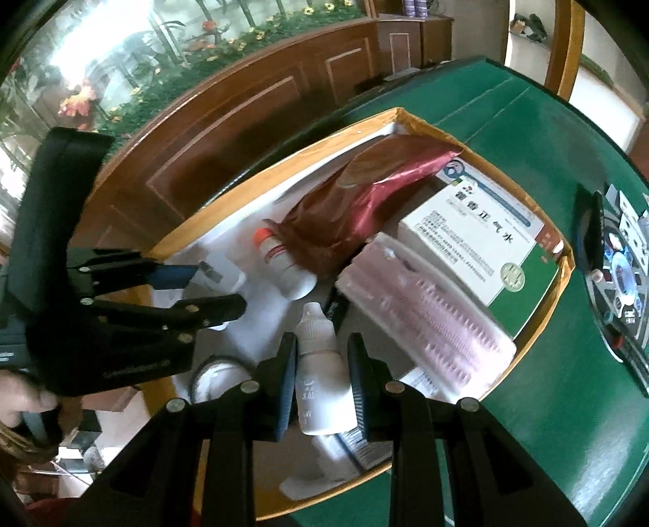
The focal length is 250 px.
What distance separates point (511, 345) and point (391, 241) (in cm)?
7.4

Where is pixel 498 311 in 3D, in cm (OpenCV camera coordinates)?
(9.7, 2.0, 11.2)

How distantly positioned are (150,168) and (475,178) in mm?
881

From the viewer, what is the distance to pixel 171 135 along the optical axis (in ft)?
2.01

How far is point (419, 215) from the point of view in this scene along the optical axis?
14.6 cm

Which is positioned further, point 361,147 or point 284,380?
point 361,147

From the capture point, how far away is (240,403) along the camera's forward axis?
6.9cm

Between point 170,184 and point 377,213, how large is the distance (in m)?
0.85

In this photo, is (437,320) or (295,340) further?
(295,340)

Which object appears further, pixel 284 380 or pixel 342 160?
pixel 342 160

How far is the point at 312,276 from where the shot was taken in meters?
0.17

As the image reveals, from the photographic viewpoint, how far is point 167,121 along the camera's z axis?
1.857 feet

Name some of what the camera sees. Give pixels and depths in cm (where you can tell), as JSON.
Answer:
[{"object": "small white dropper bottle", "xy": [322, 377], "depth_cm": 10.2}, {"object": "green table", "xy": [568, 425]}, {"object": "pink plastic case", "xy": [426, 312], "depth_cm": 9.1}]

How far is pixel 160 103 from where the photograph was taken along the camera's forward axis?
53.7 cm

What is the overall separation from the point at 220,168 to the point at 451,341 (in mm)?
983

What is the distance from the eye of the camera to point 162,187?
71.6cm

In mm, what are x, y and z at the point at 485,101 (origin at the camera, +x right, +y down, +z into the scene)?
(254, -269, 255)

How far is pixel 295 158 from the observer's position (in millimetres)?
200
